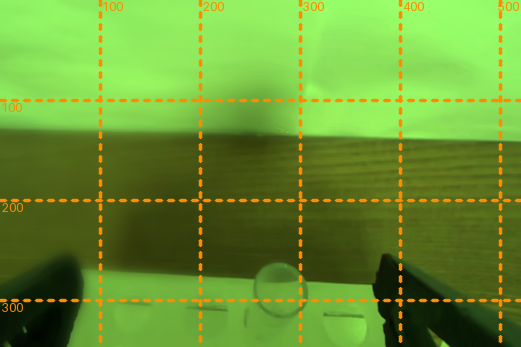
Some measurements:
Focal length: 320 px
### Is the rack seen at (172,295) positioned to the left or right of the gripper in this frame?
That's left.

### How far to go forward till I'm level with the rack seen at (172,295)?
Around 0.065 metres to go.

